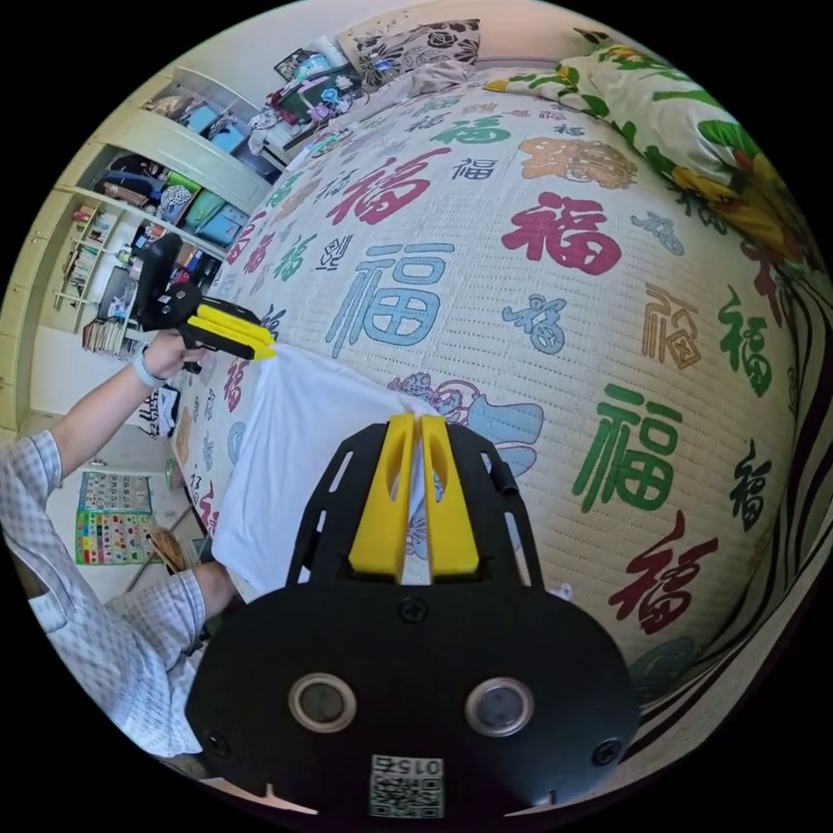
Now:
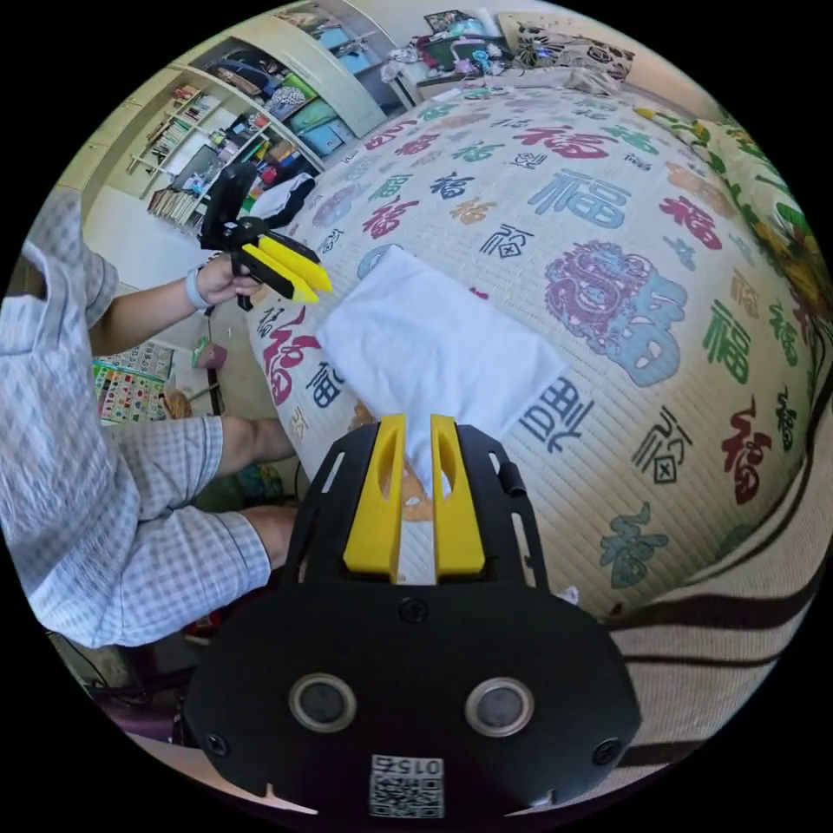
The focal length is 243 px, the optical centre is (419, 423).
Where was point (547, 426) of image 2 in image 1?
hidden
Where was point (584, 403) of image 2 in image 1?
hidden
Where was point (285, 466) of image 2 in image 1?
hidden
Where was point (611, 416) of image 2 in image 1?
hidden
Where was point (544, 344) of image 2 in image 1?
hidden
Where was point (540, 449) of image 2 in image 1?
hidden
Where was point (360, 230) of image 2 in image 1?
[222, 397]
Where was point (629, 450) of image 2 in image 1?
hidden
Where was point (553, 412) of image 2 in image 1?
hidden
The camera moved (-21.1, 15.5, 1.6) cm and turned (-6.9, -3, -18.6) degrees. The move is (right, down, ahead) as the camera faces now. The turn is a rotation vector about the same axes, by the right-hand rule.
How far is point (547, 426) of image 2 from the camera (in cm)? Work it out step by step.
Same point in image 1: hidden, so can't triangulate
Estimated depth ≈ 21.8 cm
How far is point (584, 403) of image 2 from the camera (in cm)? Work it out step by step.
Same point in image 1: hidden, so can't triangulate
Estimated depth ≈ 20.4 cm
